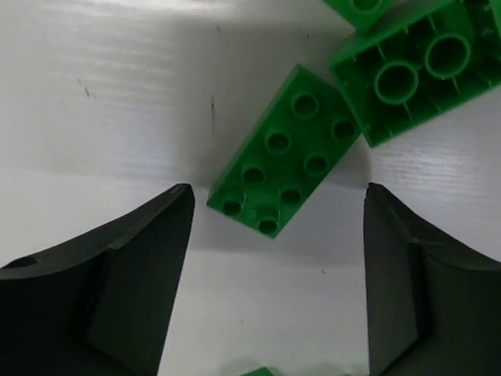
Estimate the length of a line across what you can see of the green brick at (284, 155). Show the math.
Real size ≈ 3.2 cm
Edges: (251, 132), (321, 181)
Size in the image = √((321 - 251)² + (181 - 132)²) = 85 px
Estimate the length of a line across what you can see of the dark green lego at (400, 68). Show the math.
Real size ≈ 4.7 cm
Edges: (344, 97), (496, 20)
Size in the image = √((496 - 344)² + (97 - 20)²) = 170 px
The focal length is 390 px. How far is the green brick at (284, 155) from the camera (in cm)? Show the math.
Depth = focal length × real size / size in the image = 390 × 3.2 / 85 = 14.7 cm
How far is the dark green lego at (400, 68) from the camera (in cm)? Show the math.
Depth = focal length × real size / size in the image = 390 × 4.7 / 170 = 10.8 cm
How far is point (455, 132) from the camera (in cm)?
14.6
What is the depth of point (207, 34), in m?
0.128
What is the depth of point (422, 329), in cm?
7.6
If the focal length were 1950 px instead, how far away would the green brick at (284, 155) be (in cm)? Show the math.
Depth = focal length × real size / size in the image = 1950 × 3.2 / 85 = 73.4 cm
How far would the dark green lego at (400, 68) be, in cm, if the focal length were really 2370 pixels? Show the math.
Depth = focal length × real size / size in the image = 2370 × 4.7 / 170 = 65.5 cm
